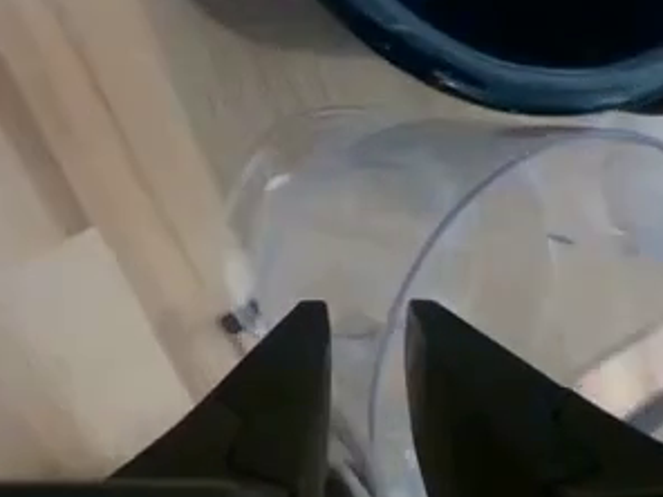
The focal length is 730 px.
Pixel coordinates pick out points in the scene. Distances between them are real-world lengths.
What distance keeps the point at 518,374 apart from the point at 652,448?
0.018 metres

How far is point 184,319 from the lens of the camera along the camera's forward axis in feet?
1.098

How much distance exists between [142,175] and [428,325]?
0.238 metres

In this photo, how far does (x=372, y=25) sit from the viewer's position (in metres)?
0.081

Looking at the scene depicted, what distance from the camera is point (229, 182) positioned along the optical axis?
1.079 ft

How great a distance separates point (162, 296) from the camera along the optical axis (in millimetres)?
328

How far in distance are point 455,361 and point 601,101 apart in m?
0.040

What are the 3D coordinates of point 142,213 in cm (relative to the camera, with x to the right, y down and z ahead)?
(-8.3, -1.5, 31.5)

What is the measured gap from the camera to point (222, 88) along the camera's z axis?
0.317m

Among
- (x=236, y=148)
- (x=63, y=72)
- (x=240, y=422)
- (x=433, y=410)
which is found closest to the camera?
(x=240, y=422)

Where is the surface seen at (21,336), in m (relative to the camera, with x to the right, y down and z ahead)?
(-0.131, 0.037, 0.305)

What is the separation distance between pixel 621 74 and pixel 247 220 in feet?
0.831

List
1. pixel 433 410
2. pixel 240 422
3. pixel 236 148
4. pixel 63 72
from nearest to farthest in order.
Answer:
pixel 240 422 < pixel 433 410 < pixel 63 72 < pixel 236 148

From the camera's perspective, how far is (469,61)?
0.086 meters

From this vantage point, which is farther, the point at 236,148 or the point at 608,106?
the point at 236,148

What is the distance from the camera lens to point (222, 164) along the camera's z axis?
0.326m

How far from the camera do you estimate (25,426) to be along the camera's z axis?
0.315 m

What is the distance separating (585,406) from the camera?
7.4cm

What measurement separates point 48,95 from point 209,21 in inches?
2.94

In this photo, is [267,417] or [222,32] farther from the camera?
[222,32]

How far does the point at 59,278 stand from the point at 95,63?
0.301 ft

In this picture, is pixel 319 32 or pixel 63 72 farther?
pixel 319 32

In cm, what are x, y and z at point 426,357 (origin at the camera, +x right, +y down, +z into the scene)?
(1.2, 1.4, 9.3)
